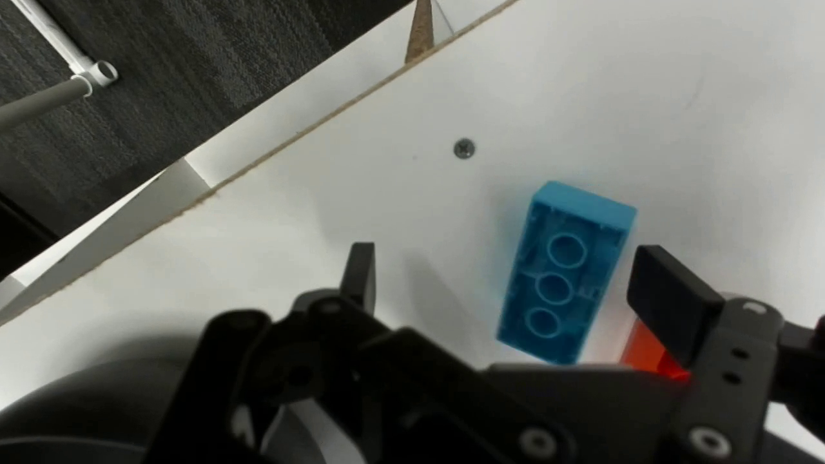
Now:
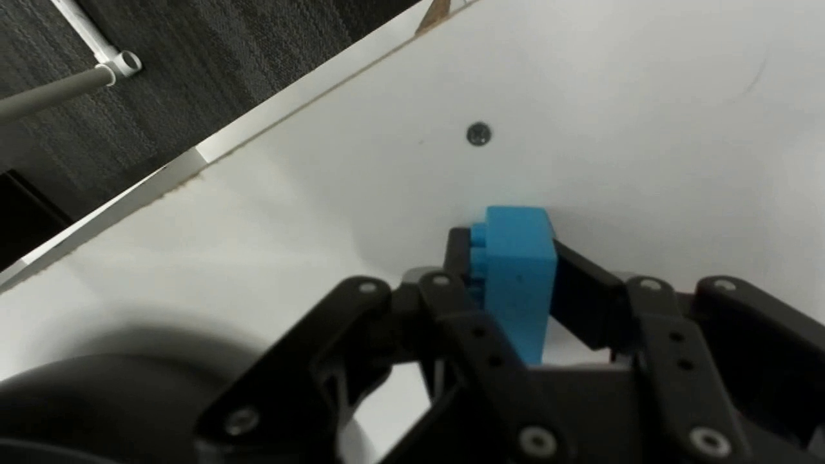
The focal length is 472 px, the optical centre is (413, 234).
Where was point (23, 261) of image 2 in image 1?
[15, 278]
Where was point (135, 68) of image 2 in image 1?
[112, 78]
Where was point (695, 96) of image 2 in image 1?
[645, 111]
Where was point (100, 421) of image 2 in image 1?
[140, 417]
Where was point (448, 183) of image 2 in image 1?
[439, 191]
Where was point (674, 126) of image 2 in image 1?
[629, 136]
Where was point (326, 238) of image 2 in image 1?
[332, 244]
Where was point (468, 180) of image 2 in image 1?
[456, 188]
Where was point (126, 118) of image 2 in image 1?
[104, 128]
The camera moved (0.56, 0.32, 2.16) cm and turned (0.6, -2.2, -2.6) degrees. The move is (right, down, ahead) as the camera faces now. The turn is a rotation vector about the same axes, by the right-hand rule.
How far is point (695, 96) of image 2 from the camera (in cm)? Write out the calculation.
Match in image 1: (645, 111)
Lens distortion: small
Corrected for the turn = (645, 111) rotated by (-0.6, 2.2, 2.6) degrees = (673, 125)
Disparity in y = 125 - 96 = 29 px
Pixels from centre = 125 - 234 = -109 px
Depth = (focal length * move down - pixels from centre * move ahead) / disparity = (472 * 0.32 - (-109) * 2.16) / 29 = (151.04 - (-235.44)) / 29 = 386.48 / 29 = 13.3 cm
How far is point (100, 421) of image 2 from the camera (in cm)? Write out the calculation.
Match in image 1: (140, 417)
Lens distortion: small
Corrected for the turn = (140, 417) rotated by (-0.6, 2.2, 2.6) degrees = (155, 407)
Disparity in x = 155 - 100 = 55 px
Pixels from centre = 155 - 413 = -258 px
Depth = (focal length * move right - pixels from centre * move ahead) / disparity = (472 * 0.56 - (-258) * 2.16) / 55 = (264.32 - (-557.28)) / 55 = 821.6 / 55 = 14.9 cm
